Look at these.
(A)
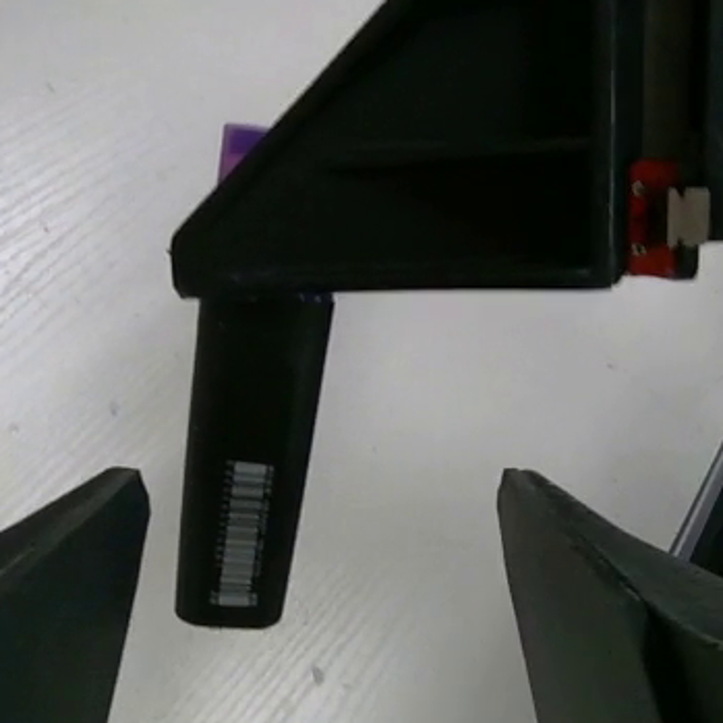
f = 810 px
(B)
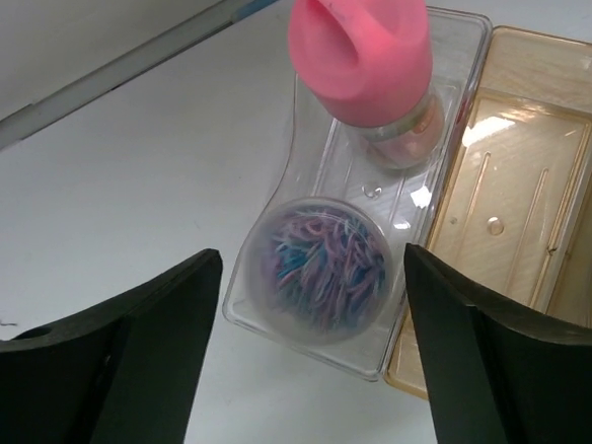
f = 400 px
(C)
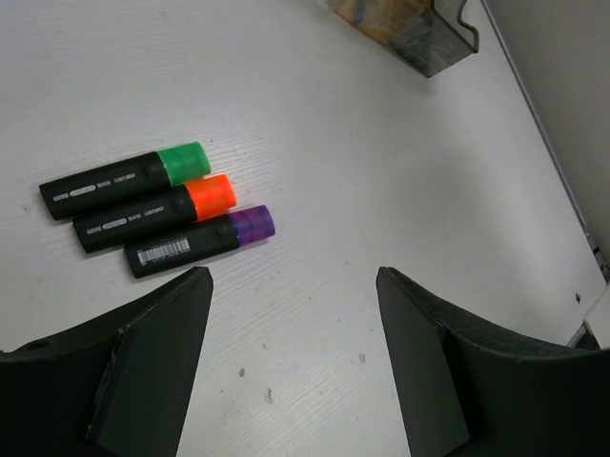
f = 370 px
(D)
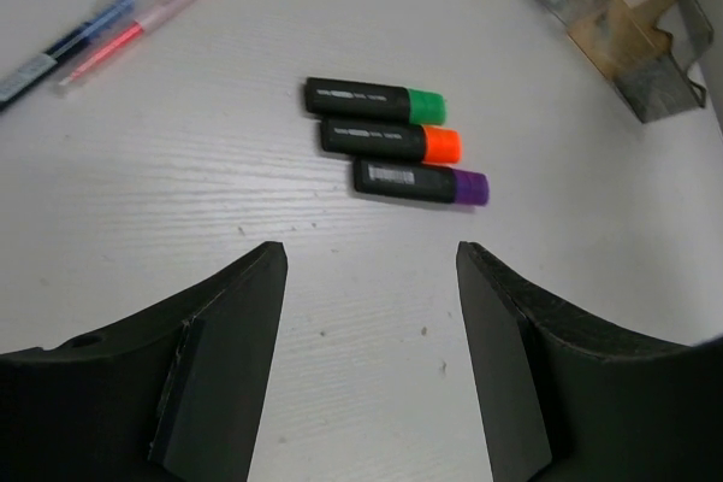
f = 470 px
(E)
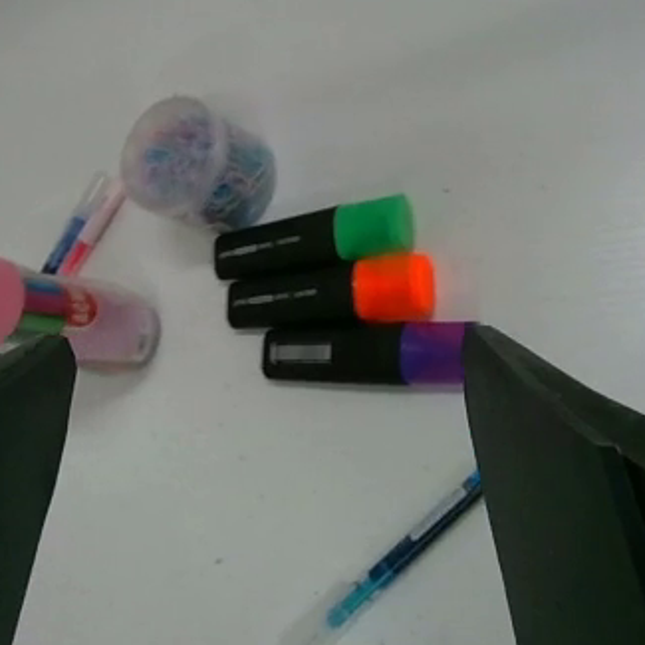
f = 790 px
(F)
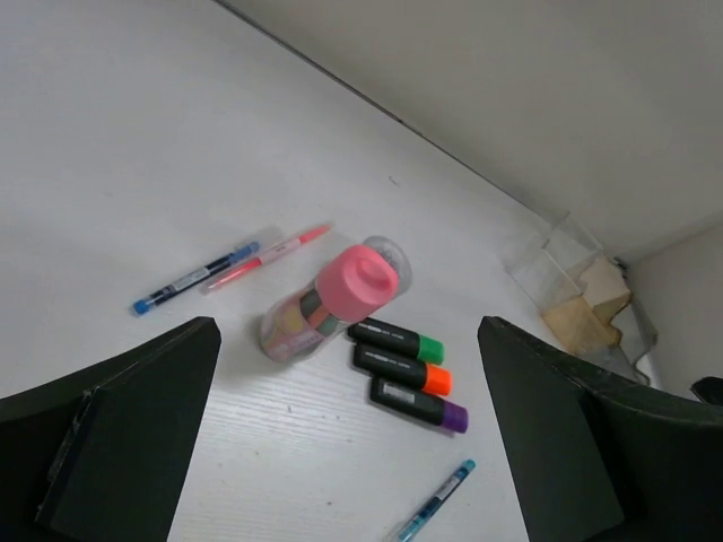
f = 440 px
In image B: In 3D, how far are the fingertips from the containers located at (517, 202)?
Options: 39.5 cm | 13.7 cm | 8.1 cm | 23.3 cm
13.7 cm

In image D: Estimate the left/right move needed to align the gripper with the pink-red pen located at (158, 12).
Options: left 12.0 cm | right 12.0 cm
left 12.0 cm

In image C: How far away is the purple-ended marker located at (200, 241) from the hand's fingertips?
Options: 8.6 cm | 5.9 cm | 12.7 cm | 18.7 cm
12.7 cm

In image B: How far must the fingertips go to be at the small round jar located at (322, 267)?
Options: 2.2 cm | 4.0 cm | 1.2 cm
4.0 cm

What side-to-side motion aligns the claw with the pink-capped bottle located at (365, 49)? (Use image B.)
right 1.5 cm

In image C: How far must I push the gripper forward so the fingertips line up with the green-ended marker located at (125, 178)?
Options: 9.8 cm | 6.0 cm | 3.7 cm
9.8 cm

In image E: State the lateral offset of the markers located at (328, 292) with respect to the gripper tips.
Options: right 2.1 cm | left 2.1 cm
right 2.1 cm

